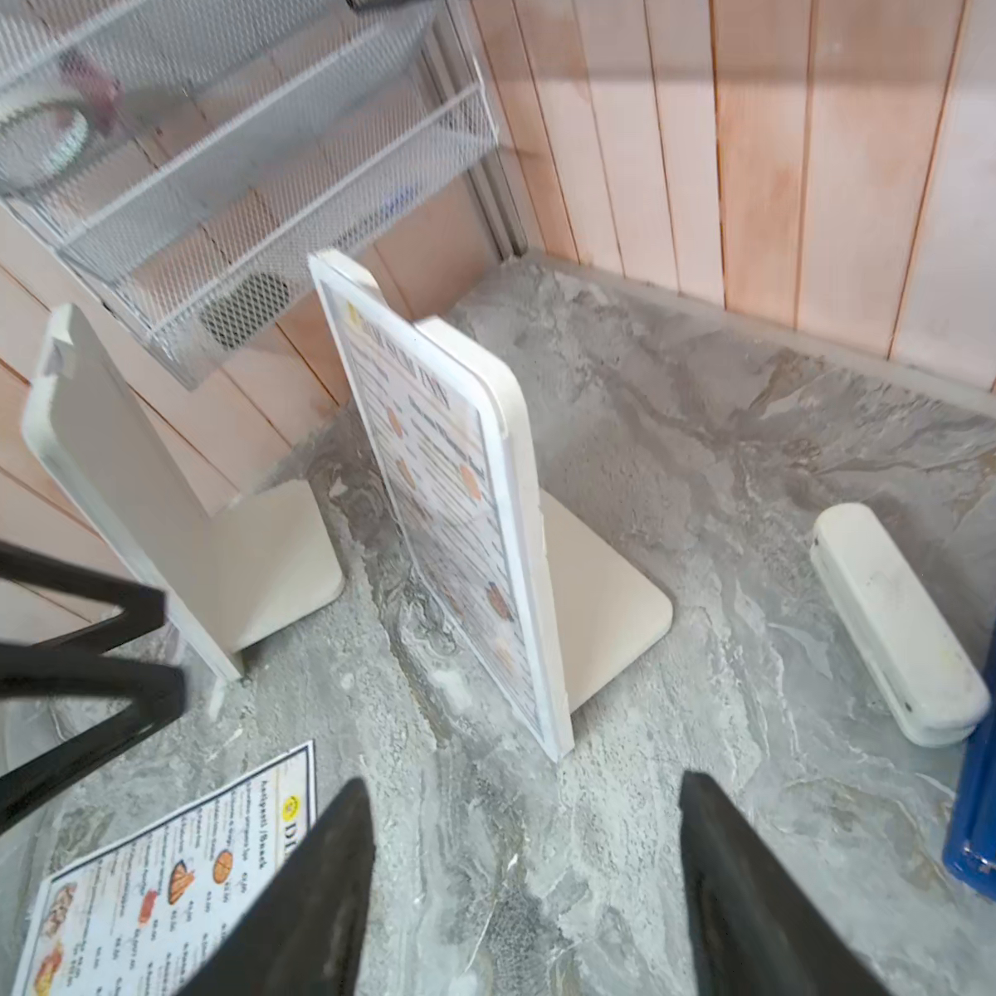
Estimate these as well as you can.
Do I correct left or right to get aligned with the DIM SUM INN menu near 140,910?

Left, judging by the image.

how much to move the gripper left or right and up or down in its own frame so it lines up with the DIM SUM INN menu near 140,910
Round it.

Shift 0.24 m left and 0.28 m down.

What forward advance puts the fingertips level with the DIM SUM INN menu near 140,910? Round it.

Approximately 0.13 m.

